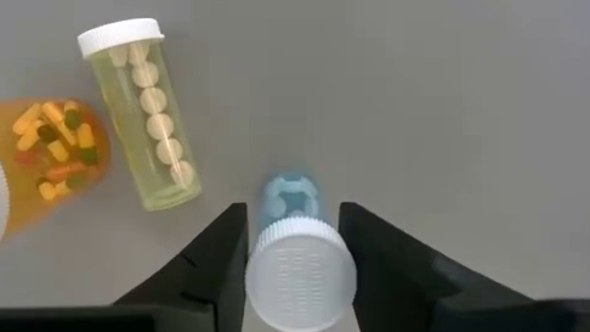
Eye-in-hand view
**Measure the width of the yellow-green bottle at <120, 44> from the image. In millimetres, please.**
~23 mm

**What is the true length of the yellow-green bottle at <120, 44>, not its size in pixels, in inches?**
~2.4 in

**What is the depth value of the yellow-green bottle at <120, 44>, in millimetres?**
~123 mm

